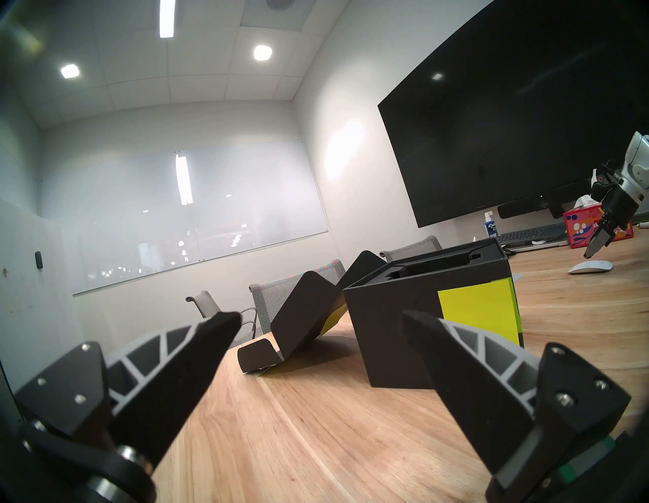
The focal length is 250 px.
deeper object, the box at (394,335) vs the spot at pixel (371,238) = the spot at pixel (371,238)
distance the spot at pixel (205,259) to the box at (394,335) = 2.45m
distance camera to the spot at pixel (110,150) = 2.13m
